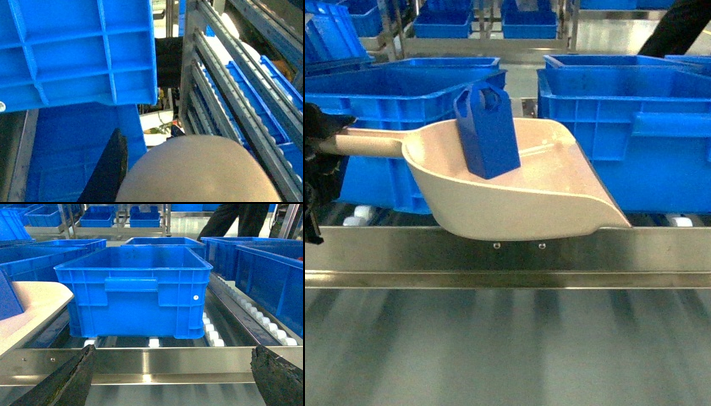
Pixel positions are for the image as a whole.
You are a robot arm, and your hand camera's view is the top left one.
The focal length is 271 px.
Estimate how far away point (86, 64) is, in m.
0.18
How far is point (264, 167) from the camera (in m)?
0.69
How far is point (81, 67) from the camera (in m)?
0.18
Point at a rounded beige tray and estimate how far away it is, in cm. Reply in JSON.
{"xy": [200, 185], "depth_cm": 7.0}
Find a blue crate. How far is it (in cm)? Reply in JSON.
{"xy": [33, 8], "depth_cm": 16.2}
